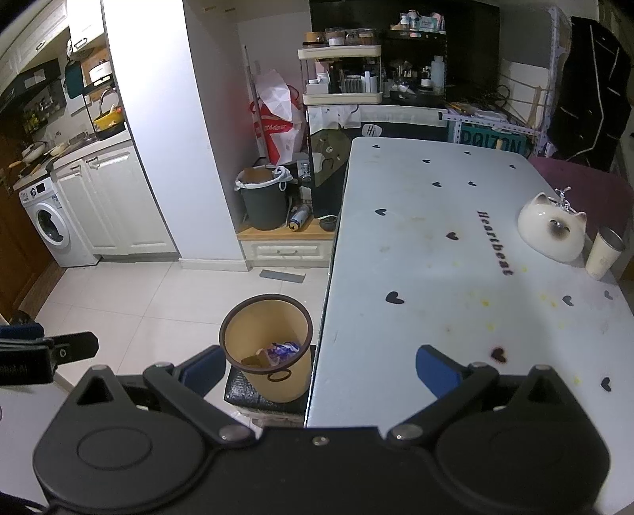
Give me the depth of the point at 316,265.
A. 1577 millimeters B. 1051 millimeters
A
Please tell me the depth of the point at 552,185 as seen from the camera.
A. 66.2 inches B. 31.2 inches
B
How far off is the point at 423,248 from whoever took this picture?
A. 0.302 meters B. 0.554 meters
B
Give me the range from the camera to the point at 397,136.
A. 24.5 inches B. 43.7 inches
B
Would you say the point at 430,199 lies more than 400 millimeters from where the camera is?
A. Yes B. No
A
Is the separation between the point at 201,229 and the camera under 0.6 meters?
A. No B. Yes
A
